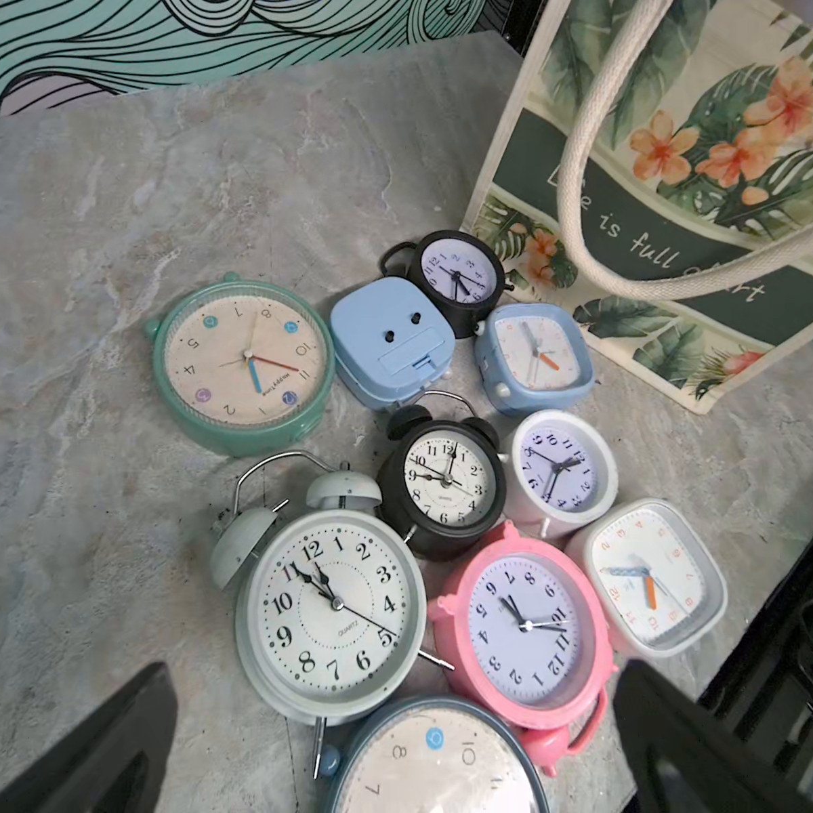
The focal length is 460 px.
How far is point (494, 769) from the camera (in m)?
0.254
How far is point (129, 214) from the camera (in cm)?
40.1
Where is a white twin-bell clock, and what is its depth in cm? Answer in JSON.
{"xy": [330, 612], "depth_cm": 25.9}
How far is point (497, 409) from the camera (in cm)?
39.6
